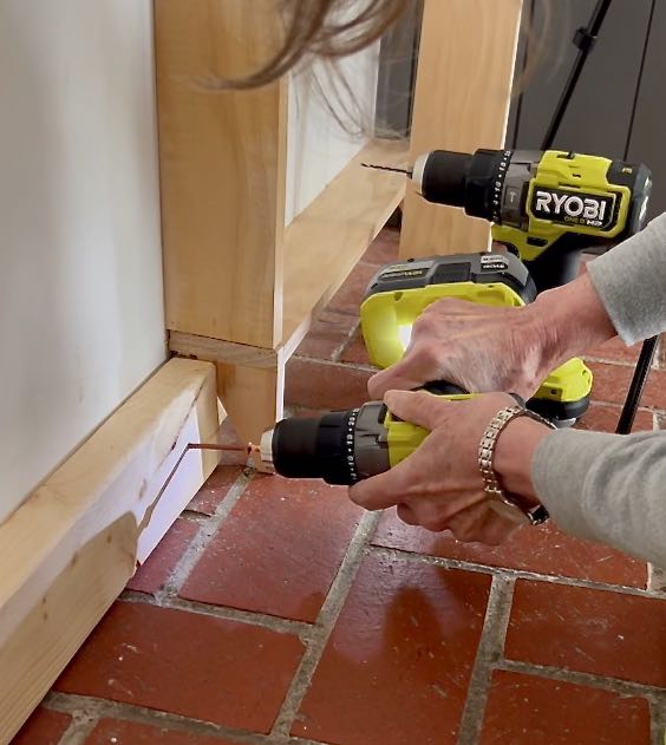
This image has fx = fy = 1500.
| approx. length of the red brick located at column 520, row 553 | 7.5 inches |
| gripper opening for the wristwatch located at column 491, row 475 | 2.5 inches |
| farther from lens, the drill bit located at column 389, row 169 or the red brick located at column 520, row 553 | the drill bit |
